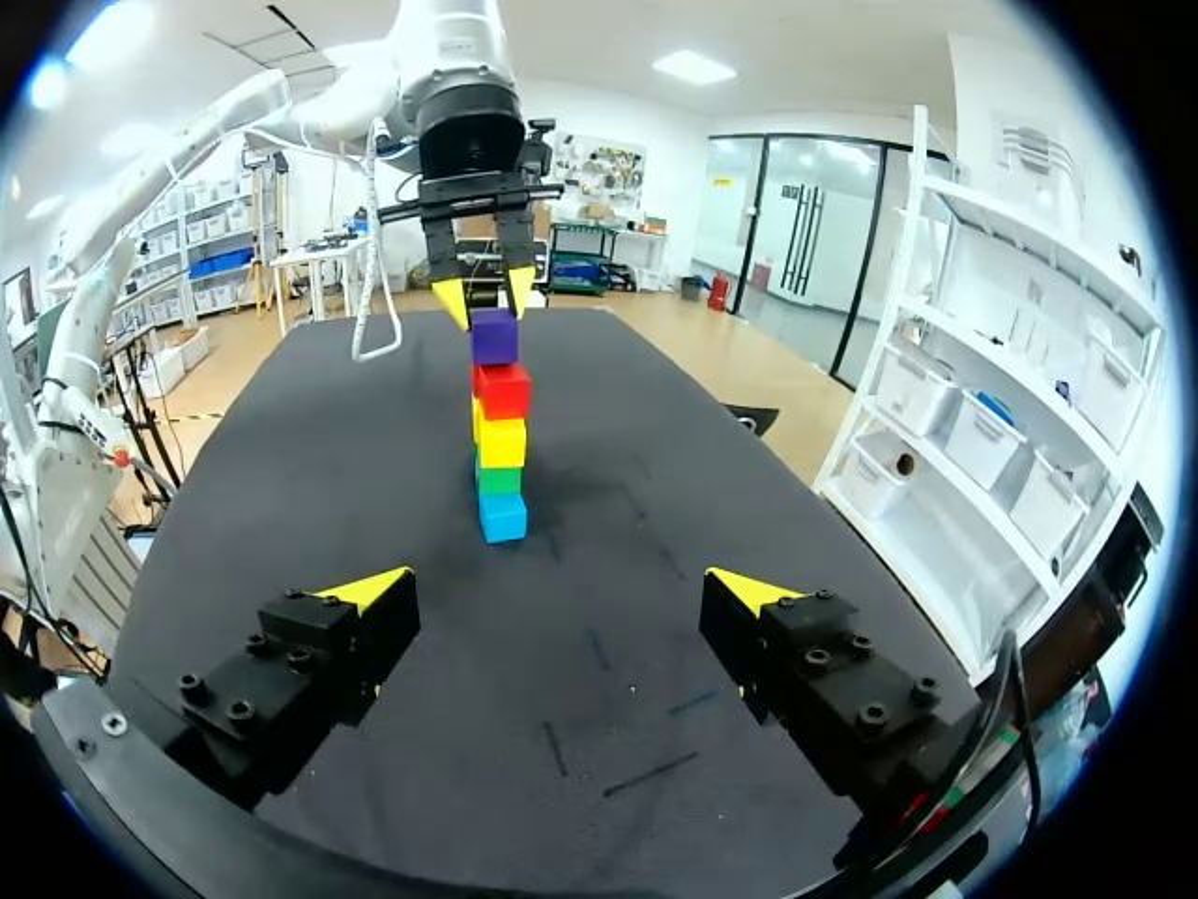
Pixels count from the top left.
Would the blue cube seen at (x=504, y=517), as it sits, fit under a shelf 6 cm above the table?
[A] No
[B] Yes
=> B
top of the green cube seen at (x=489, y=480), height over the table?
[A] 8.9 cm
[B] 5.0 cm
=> B
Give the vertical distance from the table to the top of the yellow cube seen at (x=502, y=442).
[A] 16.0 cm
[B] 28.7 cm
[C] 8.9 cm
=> C
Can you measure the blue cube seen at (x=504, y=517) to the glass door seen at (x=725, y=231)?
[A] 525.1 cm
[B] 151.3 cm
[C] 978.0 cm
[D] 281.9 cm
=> A
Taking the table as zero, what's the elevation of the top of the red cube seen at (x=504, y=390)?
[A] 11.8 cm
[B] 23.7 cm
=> A
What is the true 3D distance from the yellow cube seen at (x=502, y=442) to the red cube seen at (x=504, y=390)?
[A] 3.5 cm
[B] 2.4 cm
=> A
